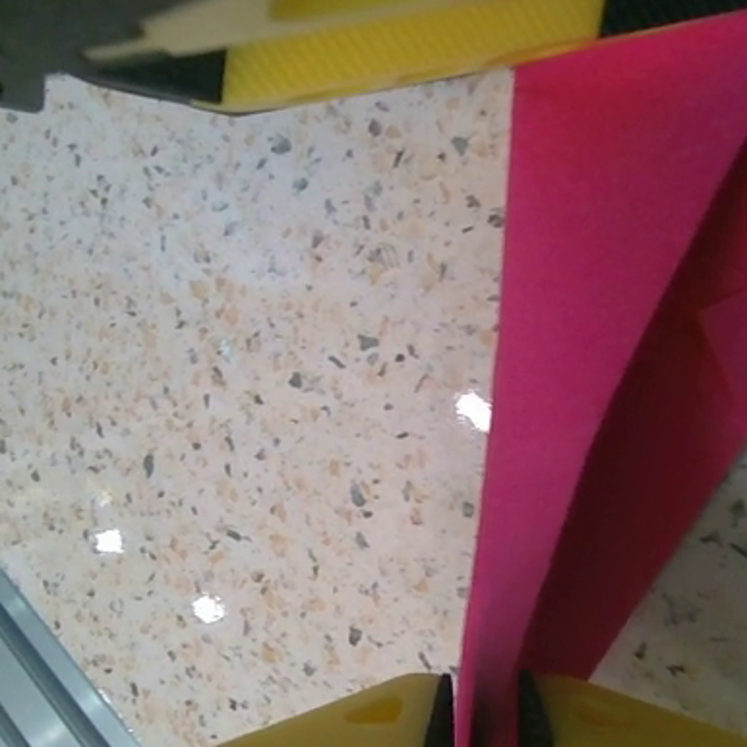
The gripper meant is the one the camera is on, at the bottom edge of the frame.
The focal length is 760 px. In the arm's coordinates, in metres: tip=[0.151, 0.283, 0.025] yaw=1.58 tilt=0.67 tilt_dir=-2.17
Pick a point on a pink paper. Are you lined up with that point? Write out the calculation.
Pink paper: at (627, 347)
Where the gripper would land if it went straight down: (534, 675)
Offset right in the image ≈ 0.011 m
Offset up in the image ≈ 0.045 m
Image right, in the arm's axes = (cos(yaw), sin(yaw)) = (cos(1.58), sin(1.58)) = (-0.009, 1.000)
Image up, in the arm's axes = (-sin(yaw), cos(yaw)) = (-1.000, -0.009)
Move = offset right × image right + offset up × image up = 0.011 × (-0.009, 1.000) + 0.045 × (-1.000, -0.009) = (-0.045, 0.011) m
Goal = tip + move = (0.151, 0.283) + (-0.045, 0.011) = (0.106, 0.294) m
Distance to move = √((-0.045)² + 0.011²) = 0.046 m
Lined up (within 0.02 m)? 0.046 ≥ 0.02, so no
